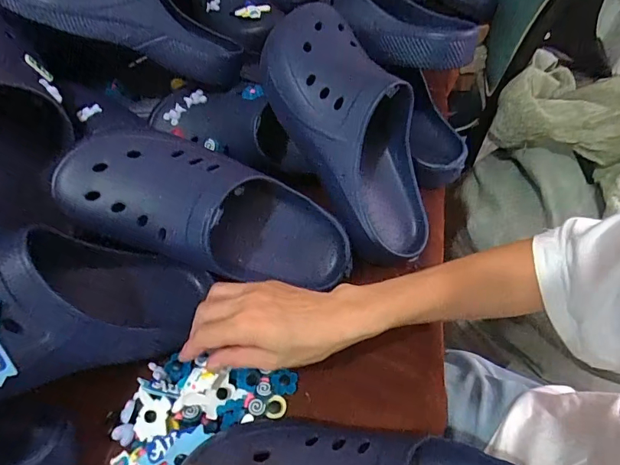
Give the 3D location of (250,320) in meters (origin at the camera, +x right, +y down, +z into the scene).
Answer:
(-0.047, 0.069, 0.343)

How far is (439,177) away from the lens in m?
0.554

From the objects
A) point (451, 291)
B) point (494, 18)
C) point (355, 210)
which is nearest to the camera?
point (451, 291)

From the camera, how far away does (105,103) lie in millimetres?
501

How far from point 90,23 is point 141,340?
338 mm

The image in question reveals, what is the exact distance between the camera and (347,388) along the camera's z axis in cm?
41.4

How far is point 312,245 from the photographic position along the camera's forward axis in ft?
1.509

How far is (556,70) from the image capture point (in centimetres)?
104.4

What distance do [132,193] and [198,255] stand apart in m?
0.082

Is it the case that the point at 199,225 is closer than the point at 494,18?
Yes

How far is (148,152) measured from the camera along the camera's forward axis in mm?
402

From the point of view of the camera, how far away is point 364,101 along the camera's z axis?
0.428 meters

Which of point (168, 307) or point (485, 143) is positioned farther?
point (485, 143)

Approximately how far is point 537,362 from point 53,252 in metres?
0.906

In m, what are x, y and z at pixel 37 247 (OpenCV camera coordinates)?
(-0.240, 0.013, 0.383)

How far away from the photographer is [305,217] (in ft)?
1.477

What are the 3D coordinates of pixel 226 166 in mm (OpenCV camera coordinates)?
(-77, -61, 400)

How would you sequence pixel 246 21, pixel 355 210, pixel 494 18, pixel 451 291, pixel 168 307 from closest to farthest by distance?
pixel 451 291, pixel 168 307, pixel 355 210, pixel 246 21, pixel 494 18

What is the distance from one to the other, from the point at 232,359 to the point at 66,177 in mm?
217

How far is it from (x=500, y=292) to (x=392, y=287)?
0.099 meters

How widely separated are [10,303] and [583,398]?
1.782 ft

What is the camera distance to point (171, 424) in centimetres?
37.3

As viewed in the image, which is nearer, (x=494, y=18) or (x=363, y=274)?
(x=363, y=274)
